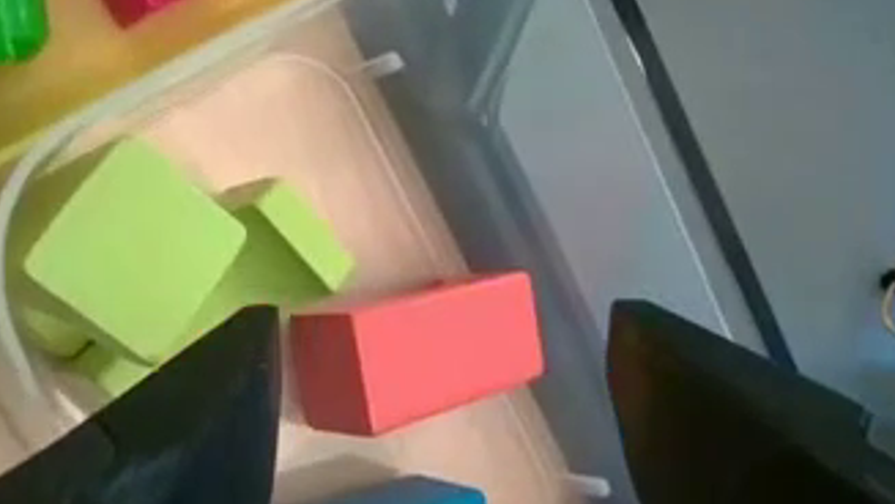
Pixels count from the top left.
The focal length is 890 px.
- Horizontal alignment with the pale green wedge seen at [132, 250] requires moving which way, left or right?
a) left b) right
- a
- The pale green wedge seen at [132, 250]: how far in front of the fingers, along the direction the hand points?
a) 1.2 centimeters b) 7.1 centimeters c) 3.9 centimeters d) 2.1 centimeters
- c
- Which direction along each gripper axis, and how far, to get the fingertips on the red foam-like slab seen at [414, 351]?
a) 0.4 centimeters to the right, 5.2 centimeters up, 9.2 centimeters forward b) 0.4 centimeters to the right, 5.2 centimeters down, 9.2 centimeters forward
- b
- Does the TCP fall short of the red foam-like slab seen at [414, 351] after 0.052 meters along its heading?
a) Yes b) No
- a
